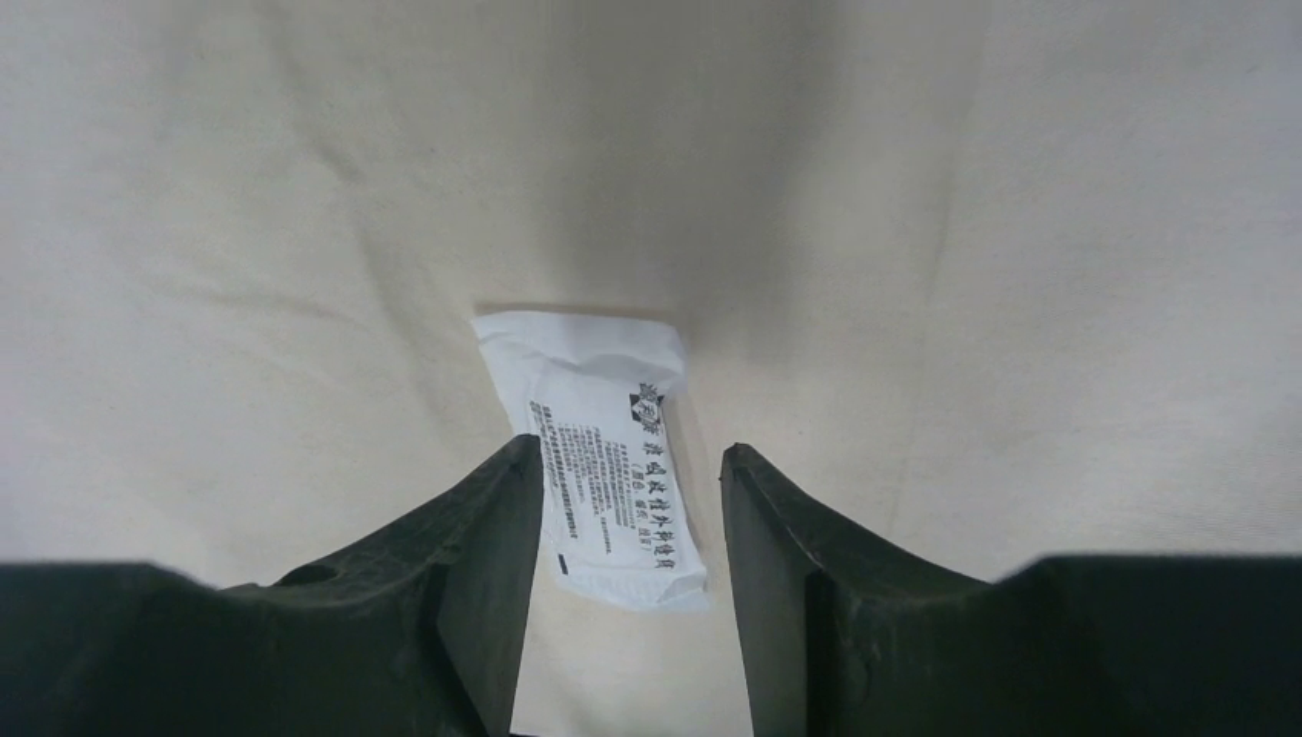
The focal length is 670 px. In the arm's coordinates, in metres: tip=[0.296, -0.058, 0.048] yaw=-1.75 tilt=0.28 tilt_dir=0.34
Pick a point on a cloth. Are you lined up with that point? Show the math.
Cloth: at (941, 203)
Where the gripper would land: (648, 372)
Offset right in the picture: about 0.061 m
Offset up in the picture: about 0.051 m
Picture right, in the arm's axes = (cos(yaw), sin(yaw)) = (cos(-1.75), sin(-1.75)) = (-0.178, -0.984)
Picture up, in the arm's axes = (-sin(yaw), cos(yaw)) = (0.984, -0.178)
Move = offset right * picture right + offset up * picture up = 0.061 * (-0.178, -0.984) + 0.051 * (0.984, -0.178) = (0.039, -0.069) m
Goal = tip + move = (0.296, -0.058) + (0.039, -0.069) = (0.335, -0.127) m
Distance to move = sqrt(0.039^2 + (-0.069)^2) = 0.079 m
Lined up (within 0.02 m)? 0.079 >= 0.02, so no
